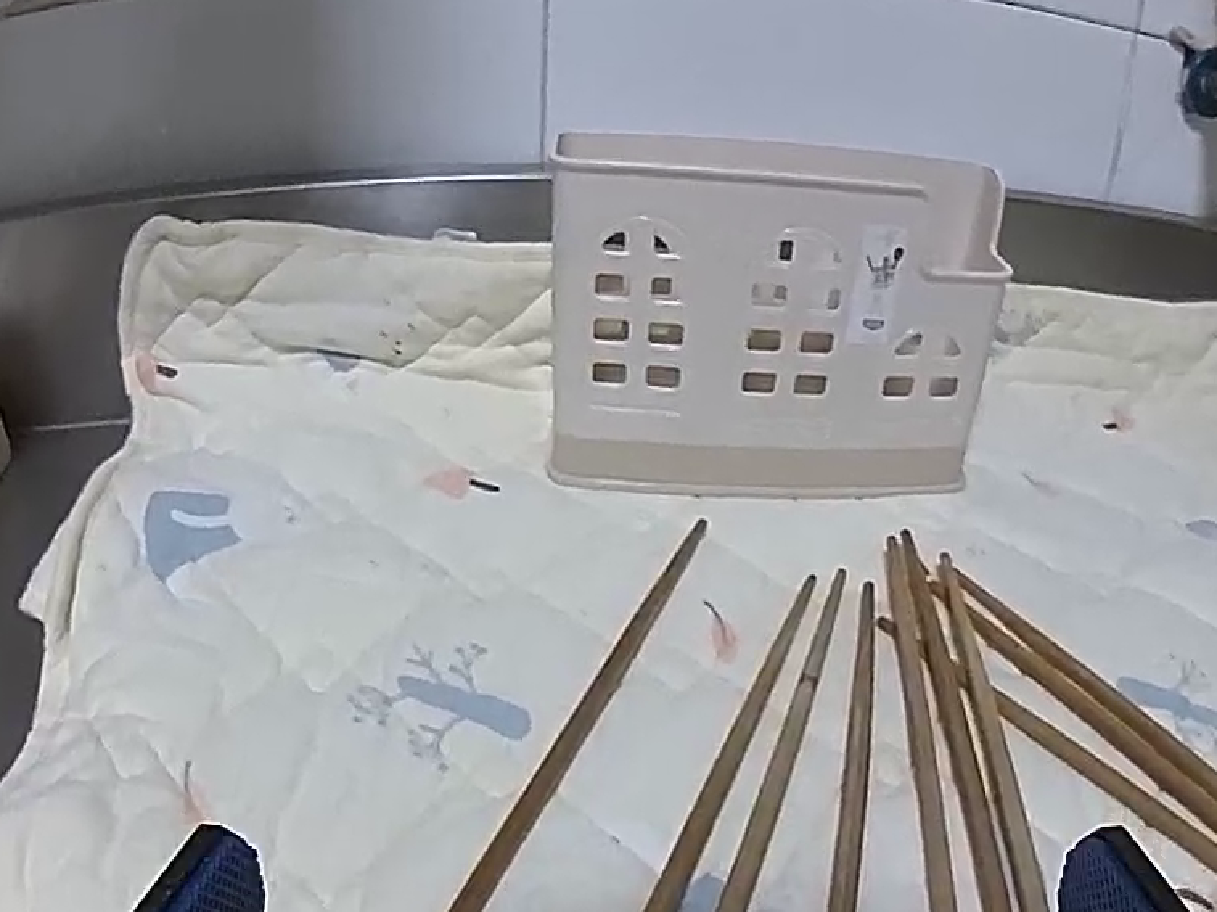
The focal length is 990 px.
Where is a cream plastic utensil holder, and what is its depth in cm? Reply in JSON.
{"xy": [772, 319], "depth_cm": 38.5}
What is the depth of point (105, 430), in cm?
46.4
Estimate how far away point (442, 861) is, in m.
0.259
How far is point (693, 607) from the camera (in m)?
0.362
